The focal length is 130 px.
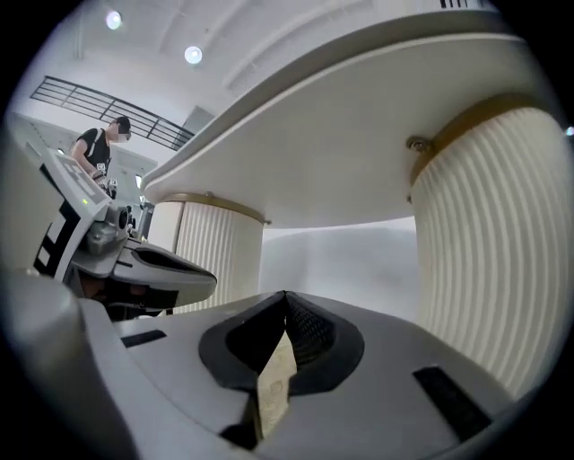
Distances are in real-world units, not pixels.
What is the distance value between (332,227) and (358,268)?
0.211 metres

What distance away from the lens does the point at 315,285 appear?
1.953ft

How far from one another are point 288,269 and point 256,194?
499 mm

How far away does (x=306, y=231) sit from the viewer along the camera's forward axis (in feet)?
2.270

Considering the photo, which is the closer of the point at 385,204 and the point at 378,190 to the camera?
the point at 378,190

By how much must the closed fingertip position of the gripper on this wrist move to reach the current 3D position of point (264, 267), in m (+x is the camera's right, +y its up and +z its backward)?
(-0.141, -0.185, -0.698)

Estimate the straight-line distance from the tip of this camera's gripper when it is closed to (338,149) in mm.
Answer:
192

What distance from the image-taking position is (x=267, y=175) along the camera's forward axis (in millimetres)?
242

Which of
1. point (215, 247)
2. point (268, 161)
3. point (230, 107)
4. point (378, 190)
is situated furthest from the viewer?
point (215, 247)

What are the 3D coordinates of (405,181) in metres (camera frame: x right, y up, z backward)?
(0.229, 0.092, -0.207)

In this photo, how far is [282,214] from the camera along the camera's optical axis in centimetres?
45.2

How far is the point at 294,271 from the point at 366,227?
0.403m

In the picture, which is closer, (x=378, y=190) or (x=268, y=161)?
(x=268, y=161)

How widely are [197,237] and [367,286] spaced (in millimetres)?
588

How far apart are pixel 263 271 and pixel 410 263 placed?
2.414 feet

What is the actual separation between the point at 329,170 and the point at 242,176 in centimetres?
16.2

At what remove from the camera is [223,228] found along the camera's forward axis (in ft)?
1.098

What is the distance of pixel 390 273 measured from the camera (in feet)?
1.367

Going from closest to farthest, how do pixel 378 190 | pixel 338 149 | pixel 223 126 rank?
pixel 223 126 → pixel 338 149 → pixel 378 190

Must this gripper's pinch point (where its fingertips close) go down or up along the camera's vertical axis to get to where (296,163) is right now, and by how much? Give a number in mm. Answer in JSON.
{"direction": "up", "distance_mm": 158}

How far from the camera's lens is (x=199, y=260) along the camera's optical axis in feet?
0.954

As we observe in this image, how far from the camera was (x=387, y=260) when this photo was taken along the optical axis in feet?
1.425

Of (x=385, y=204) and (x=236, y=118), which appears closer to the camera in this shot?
(x=236, y=118)

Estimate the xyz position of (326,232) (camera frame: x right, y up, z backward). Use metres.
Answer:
(0.181, -0.018, -0.623)

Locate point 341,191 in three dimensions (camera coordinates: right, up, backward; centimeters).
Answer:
(11.8, 8.1, -28.5)

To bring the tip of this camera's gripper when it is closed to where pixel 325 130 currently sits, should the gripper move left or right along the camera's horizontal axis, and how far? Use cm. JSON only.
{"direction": "right", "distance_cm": 5.2}

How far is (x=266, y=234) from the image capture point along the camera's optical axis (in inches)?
33.61
